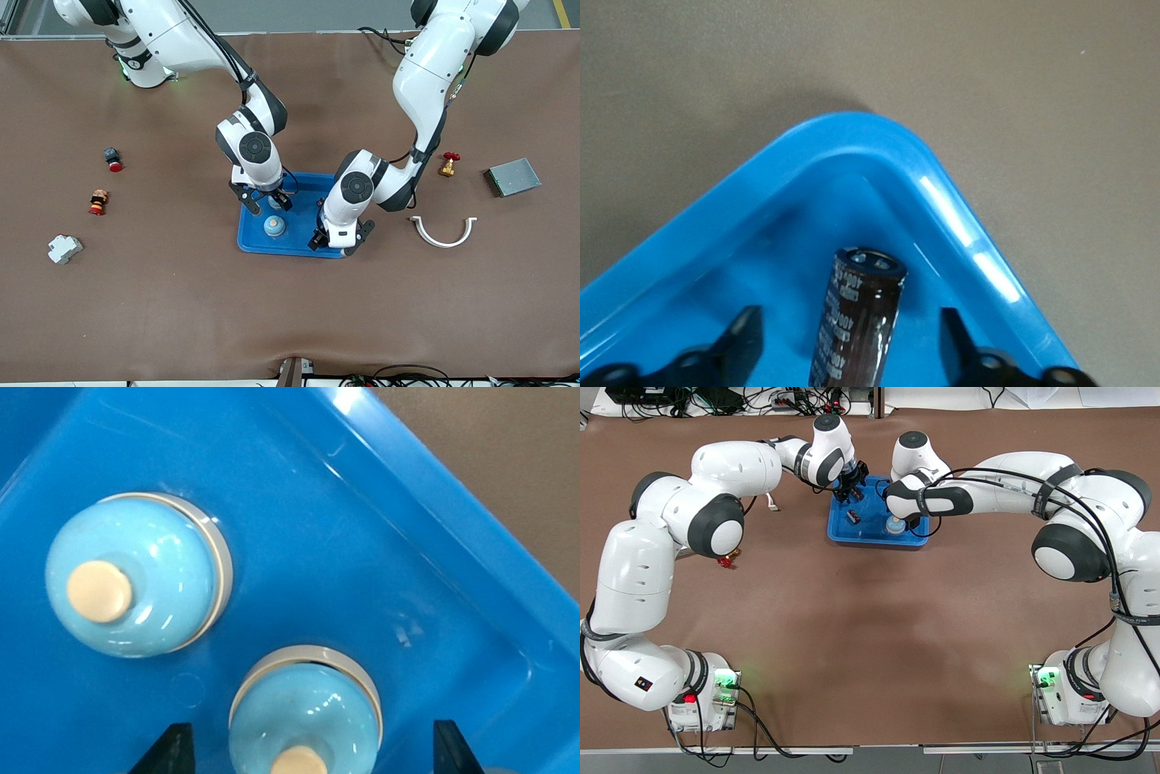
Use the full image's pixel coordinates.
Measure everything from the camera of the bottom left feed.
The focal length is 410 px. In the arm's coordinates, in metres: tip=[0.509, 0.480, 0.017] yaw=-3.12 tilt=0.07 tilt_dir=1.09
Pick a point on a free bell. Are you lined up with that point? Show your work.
Free bell: at (137, 576)
Where the gripper would land: (312, 729)
Offset right in the image ≈ -0.054 m
Offset up in the image ≈ 0.066 m
Image right, in the arm's axes = (cos(yaw), sin(yaw)) = (cos(-3.12), sin(-3.12)) = (-1.000, -0.022)
Image up, in the arm's axes = (-sin(yaw), cos(yaw)) = (0.022, -1.000)
Move = offset right * image right + offset up * image up = -0.054 * (-1.000, -0.022) + 0.066 * (0.022, -1.000) = (0.055, -0.065) m
New position = tip + move = (0.509, 0.480) + (0.055, -0.065) = (0.564, 0.415) m
Length of the move = sqrt(0.055^2 + (-0.065)^2) = 0.085 m
Lined up (within 0.02 m)? 0.085 >= 0.02, so no
